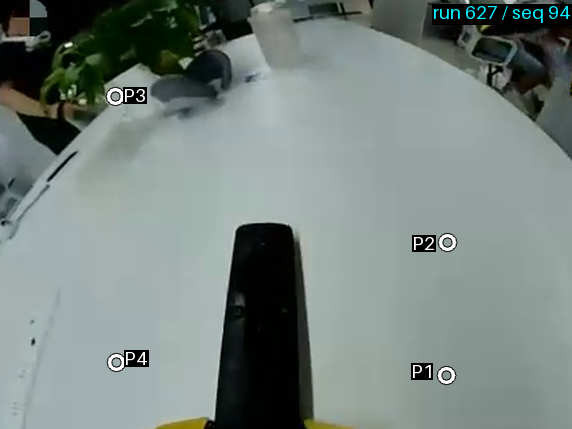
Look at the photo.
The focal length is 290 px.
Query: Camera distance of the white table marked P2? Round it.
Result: 17cm
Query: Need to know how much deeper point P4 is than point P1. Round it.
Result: 4cm
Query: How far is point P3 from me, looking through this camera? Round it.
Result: 48cm
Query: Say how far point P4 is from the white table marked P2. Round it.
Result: 24cm
